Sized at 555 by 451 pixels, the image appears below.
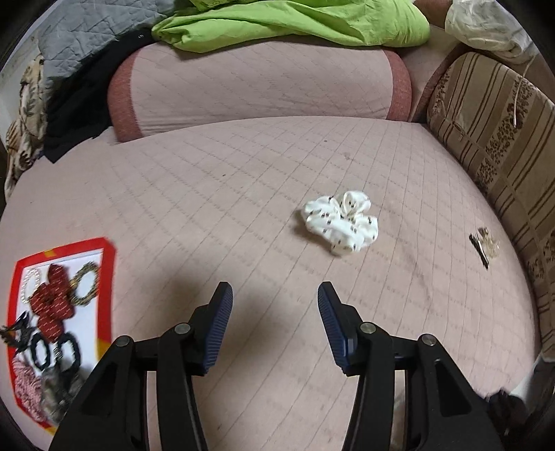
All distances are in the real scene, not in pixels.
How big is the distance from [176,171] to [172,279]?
6.91 inches

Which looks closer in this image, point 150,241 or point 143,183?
point 150,241

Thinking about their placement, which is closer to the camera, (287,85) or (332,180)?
(332,180)

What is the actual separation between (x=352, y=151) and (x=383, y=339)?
1.118ft

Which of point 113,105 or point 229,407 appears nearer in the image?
point 229,407

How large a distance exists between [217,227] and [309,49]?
42.2 centimetres

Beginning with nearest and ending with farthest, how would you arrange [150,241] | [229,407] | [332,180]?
[229,407] < [150,241] < [332,180]

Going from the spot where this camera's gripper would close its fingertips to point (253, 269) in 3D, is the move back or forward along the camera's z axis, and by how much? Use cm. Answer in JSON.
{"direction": "forward", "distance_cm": 8.7}

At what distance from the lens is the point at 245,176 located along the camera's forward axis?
11.43 inches

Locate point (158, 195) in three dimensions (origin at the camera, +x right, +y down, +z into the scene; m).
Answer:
(-0.166, -0.051, 0.266)

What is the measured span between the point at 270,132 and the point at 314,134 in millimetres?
83

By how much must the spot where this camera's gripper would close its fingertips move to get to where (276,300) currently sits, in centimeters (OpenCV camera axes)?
(0.1, 3.3, 7.0)

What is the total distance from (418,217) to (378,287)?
13.8cm

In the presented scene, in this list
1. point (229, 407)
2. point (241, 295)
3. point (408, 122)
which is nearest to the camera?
point (229, 407)

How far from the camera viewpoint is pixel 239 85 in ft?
1.174

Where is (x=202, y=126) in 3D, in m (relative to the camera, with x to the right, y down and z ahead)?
(-0.151, -0.214, 0.379)

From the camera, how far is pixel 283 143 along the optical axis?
0.339 metres

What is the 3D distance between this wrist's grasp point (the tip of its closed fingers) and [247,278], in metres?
0.087

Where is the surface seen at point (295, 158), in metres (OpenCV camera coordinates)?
(0.030, -0.113, 0.315)

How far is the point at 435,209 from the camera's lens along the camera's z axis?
27.4cm

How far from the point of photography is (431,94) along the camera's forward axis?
1.282ft

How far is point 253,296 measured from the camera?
202 mm

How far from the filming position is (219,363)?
0.162 m

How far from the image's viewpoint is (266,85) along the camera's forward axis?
368 millimetres

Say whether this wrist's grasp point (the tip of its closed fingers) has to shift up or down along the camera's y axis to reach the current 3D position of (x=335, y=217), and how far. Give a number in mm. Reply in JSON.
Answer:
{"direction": "up", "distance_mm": 48}

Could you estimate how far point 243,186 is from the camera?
0.914 ft

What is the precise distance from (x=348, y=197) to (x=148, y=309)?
0.832 ft
